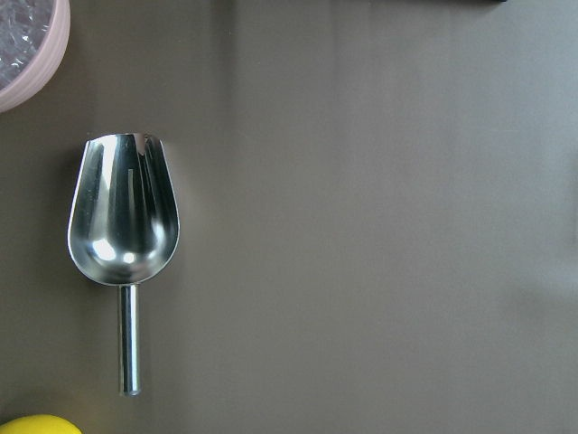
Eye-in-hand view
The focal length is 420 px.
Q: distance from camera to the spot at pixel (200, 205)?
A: 42.3 centimeters.
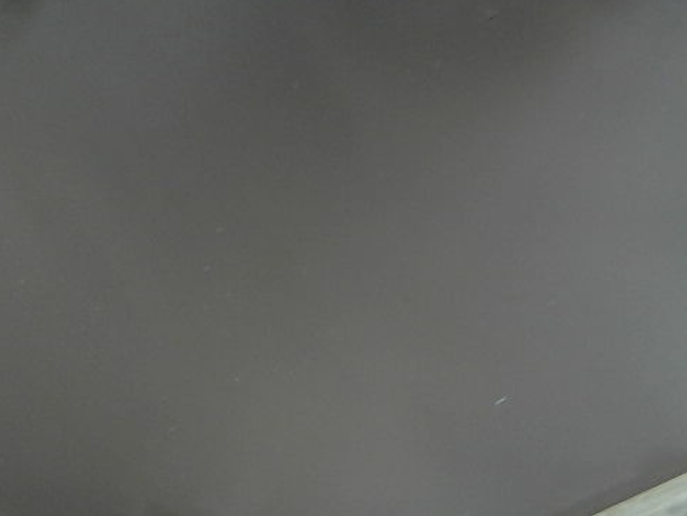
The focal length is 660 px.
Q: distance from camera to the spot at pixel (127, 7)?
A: 33.7 centimeters.
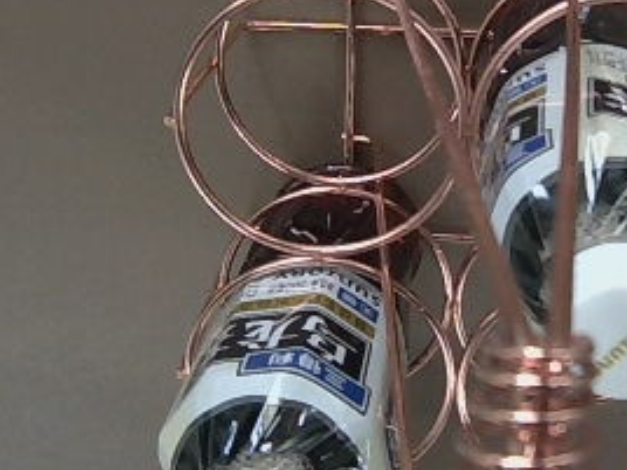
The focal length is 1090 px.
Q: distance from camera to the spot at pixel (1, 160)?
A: 46.8 centimeters.
